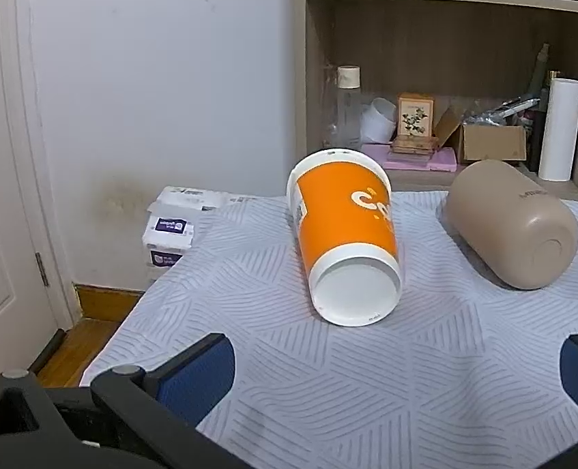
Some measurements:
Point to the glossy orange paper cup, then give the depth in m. (x=349, y=236), 0.32 m
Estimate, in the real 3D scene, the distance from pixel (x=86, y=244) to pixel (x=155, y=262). approximately 0.55 m
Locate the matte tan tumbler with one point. (x=512, y=225)
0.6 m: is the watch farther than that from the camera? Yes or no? no watch visible
